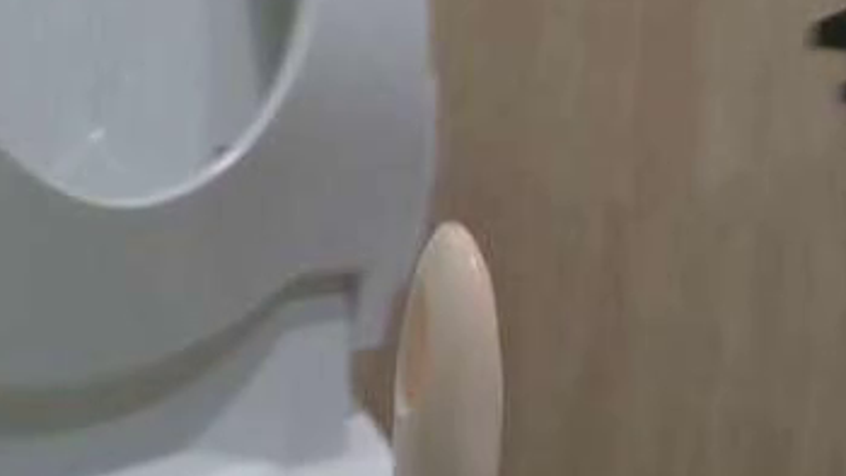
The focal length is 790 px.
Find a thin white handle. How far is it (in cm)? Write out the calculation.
Position in the image: (441, 436)
Opposite edges: (392, 439), (501, 439)
Span in pixels = 501 - 392 = 109 px
Actual span: about 2.4 cm
Depth = focal length * actual span / span in pixels = 790 * 2.4 / 109 = 17.4 cm
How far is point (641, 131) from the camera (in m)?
0.70
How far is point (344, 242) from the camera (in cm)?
44.3
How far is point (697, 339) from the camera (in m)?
0.69
